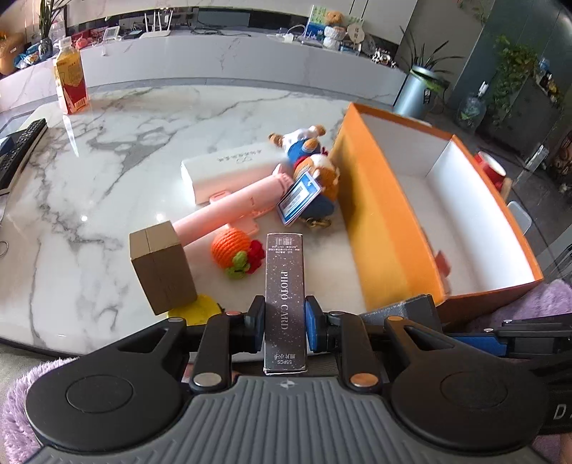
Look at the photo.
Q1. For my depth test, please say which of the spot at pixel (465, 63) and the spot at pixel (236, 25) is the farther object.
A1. spot at pixel (465, 63)

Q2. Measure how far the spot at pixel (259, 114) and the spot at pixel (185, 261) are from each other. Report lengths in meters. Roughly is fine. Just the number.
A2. 0.39

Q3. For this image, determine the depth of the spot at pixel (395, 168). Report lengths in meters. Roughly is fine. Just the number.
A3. 0.44

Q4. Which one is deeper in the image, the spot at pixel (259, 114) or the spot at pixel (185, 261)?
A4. spot at pixel (259, 114)

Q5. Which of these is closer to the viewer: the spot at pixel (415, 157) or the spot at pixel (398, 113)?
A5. spot at pixel (415, 157)

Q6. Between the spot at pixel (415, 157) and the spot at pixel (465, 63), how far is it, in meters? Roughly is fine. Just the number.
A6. 2.41

